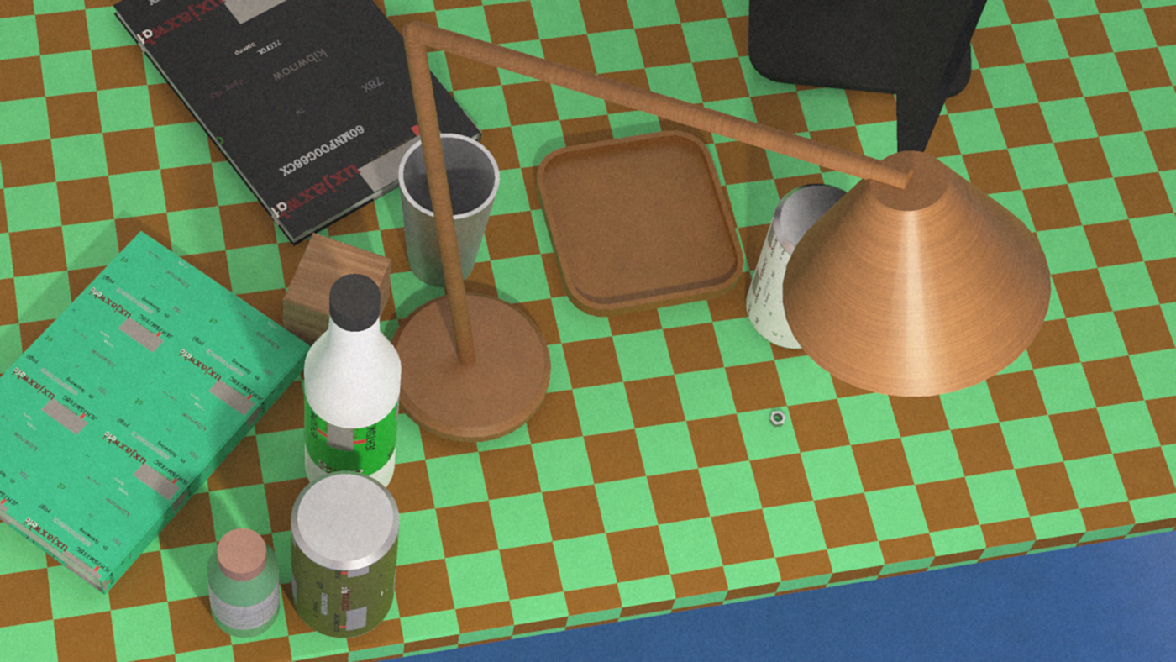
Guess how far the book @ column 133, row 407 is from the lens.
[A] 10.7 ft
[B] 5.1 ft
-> [B]
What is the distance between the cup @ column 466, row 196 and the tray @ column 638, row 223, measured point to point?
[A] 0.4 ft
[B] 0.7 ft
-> [A]
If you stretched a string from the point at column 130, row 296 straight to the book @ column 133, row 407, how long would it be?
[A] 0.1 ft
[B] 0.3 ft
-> [B]
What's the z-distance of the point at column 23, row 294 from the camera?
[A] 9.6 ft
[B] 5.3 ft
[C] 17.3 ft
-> [B]
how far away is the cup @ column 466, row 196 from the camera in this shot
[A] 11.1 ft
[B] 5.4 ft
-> [B]
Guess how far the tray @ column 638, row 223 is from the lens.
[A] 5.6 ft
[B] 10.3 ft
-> [A]
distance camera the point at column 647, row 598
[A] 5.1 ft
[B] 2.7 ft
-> [A]
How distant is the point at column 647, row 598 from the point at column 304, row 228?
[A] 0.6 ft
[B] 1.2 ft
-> [B]
